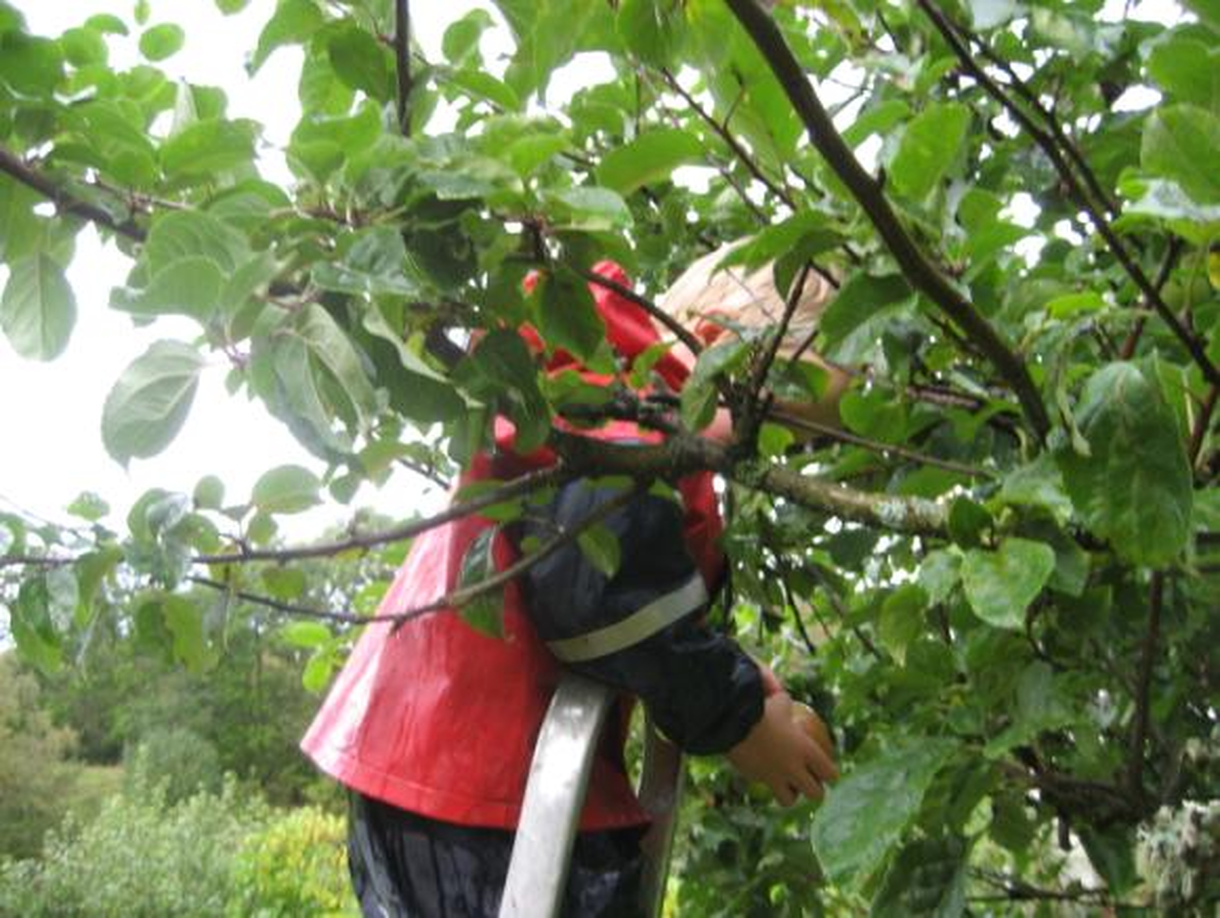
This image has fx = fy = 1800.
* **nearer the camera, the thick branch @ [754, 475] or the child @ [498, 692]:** thick branch
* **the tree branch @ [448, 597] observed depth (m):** 1.26
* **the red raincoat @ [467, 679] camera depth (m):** 1.41
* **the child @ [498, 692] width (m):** 0.35
